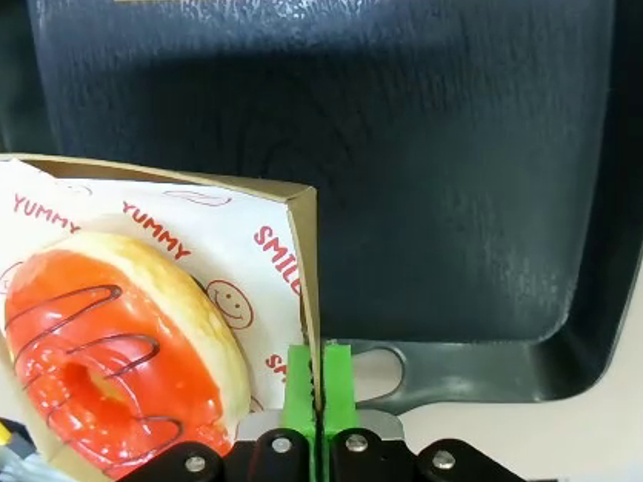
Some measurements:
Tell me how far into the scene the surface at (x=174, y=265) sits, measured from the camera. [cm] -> 14.4 centimetres
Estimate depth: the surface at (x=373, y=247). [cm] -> 25.1 centimetres
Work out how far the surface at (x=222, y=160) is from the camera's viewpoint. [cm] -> 24.0 centimetres
